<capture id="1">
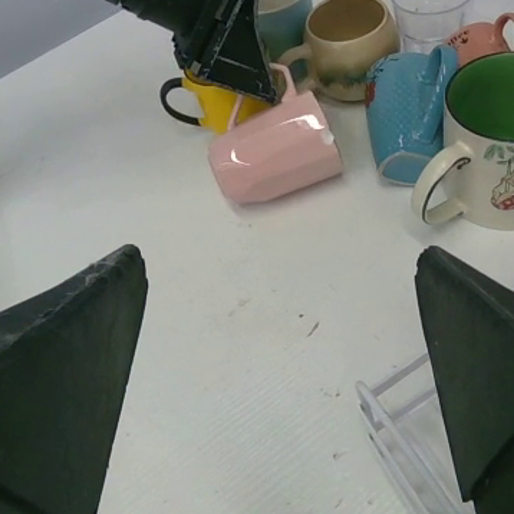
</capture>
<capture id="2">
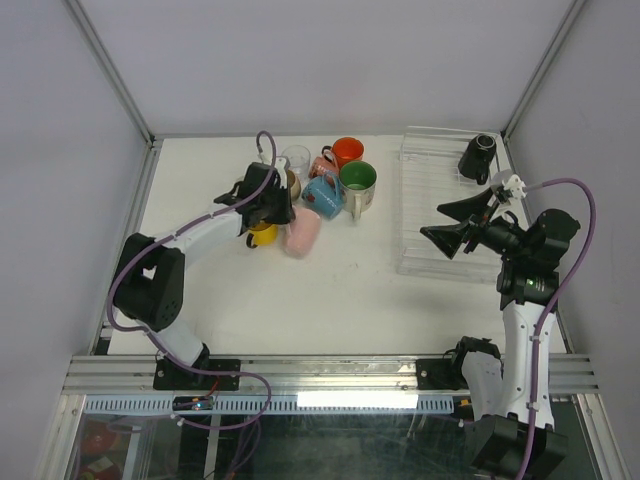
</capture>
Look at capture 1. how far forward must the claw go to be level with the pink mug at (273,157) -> 10.4 inches
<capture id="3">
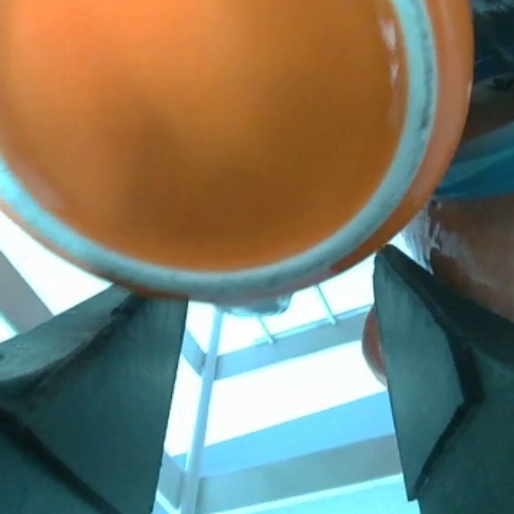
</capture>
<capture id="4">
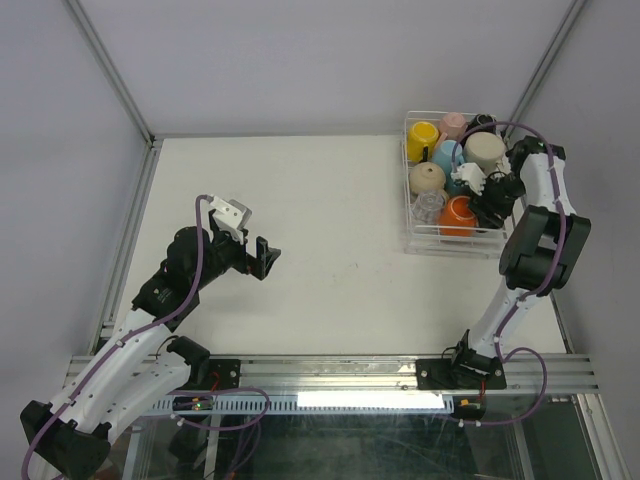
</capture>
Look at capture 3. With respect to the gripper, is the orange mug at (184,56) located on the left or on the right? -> left
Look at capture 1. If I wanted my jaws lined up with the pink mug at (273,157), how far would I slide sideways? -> left by 0.4 inches
